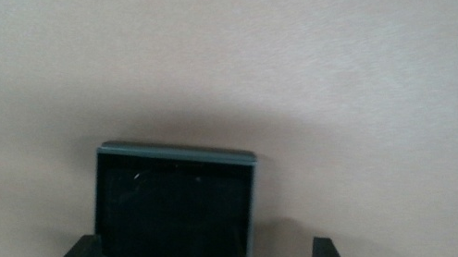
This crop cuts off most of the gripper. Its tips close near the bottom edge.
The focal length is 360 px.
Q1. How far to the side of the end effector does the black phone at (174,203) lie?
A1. Roughly 1.5 centimetres left.

